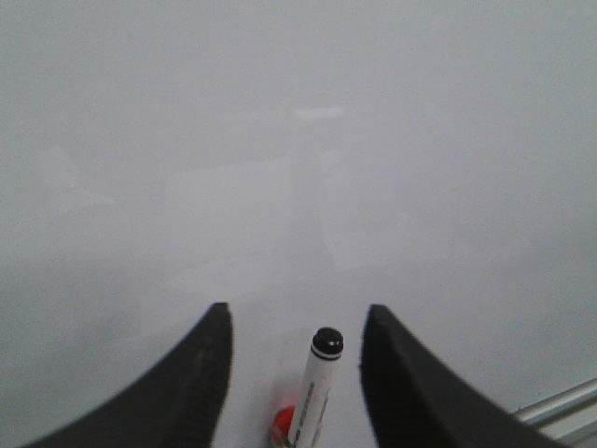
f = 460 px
- What distance separates the point at <317, 378> from the camera? Measure in millimetres.
= 215
- closest to cam between the point at <154, 246> and the point at <529, 226>?
= point at <154, 246>
- Is distance camera to the point at <2, 225> smaller than 100 millimetres?
= no
- Which is farther from the spot the photo was taken from, the point at <491, 238> or the point at <76, 113>?
= point at <491, 238>
- distance camera the point at <20, 356>
Measure in millimetres.
= 181
